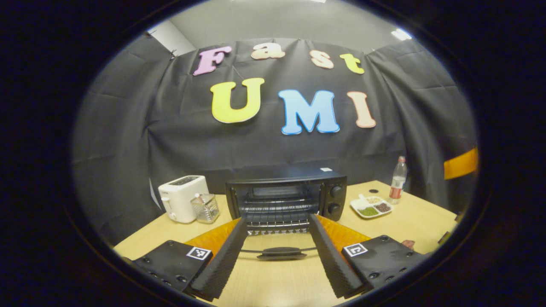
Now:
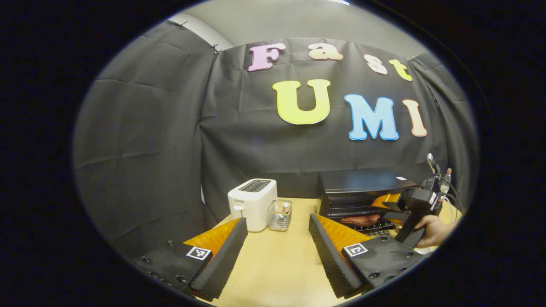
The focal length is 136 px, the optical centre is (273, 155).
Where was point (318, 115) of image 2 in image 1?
[248, 112]
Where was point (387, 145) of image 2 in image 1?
[326, 138]
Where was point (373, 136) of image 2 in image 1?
[309, 130]
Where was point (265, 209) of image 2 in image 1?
[188, 201]
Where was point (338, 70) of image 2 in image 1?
[277, 67]
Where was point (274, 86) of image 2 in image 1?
[211, 88]
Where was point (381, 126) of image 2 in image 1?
[318, 120]
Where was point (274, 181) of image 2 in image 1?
[202, 177]
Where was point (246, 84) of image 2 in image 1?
[189, 87]
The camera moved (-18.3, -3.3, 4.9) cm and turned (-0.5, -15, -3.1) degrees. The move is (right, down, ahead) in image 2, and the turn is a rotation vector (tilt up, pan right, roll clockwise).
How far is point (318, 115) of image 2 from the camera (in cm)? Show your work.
In image 1: (248, 112)
Lens distortion: too large to triangulate
Depth by eye ≈ 72.0 cm
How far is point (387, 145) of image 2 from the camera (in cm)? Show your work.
In image 1: (326, 138)
Lens distortion: too large to triangulate
Depth by eye ≈ 62.8 cm
